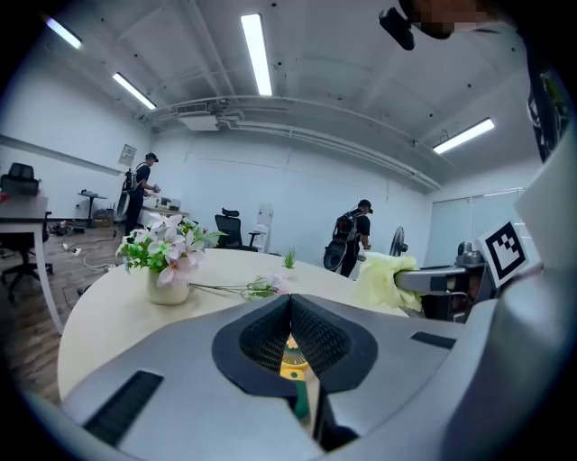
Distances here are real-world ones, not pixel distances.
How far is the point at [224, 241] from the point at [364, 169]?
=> Around 343 centimeters.
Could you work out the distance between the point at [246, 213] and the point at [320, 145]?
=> Around 220 centimeters.
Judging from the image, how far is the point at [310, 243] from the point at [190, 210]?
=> Around 293 centimeters.
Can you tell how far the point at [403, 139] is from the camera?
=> Around 217 centimeters.
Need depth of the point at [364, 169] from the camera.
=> Around 292 centimeters.
